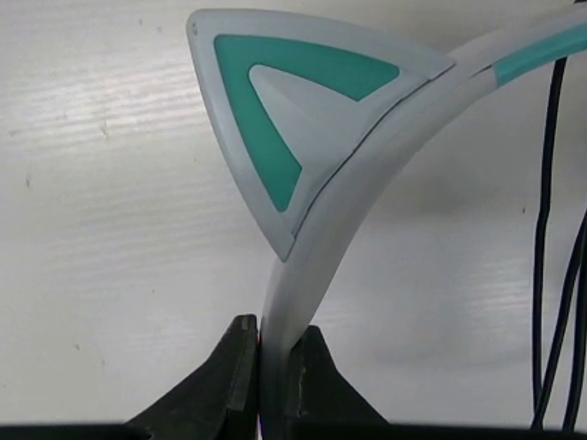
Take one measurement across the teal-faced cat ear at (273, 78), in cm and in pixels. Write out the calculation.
Actual span ~ 4.0 cm
Edge pixels: (197, 12), (355, 150)
Apparent span = sqrt((355 - 197)**2 + (150 - 12)**2) = 210 px
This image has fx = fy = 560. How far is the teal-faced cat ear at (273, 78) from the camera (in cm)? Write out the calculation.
Distance from the camera = focal length * actual span / apparent span = 560 * 4.0 / 210 = 10.7 cm
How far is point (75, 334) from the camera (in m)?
0.321
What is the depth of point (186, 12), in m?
0.266
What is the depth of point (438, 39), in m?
0.272
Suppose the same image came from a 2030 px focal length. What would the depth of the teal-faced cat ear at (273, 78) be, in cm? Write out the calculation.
Distance from the camera = focal length * actual span / apparent span = 2030 * 4.0 / 210 = 38.7 cm
